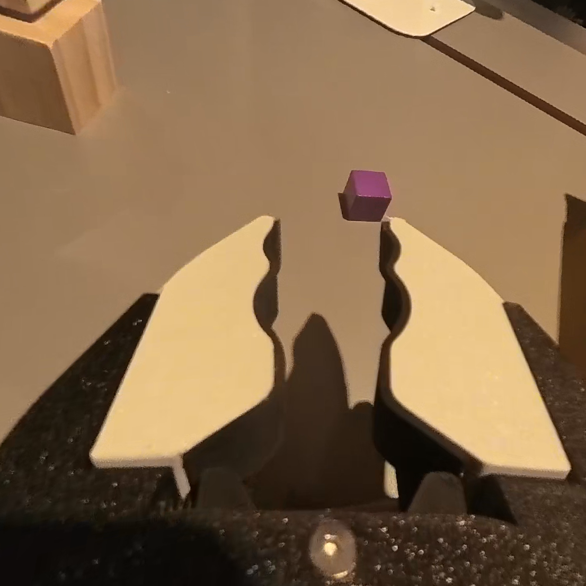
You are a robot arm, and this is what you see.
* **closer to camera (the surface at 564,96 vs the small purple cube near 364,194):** the small purple cube near 364,194
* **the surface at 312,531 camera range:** 5 centimetres
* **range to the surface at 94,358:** 8 centimetres
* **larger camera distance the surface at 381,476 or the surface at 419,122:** the surface at 419,122
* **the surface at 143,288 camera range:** 19 centimetres
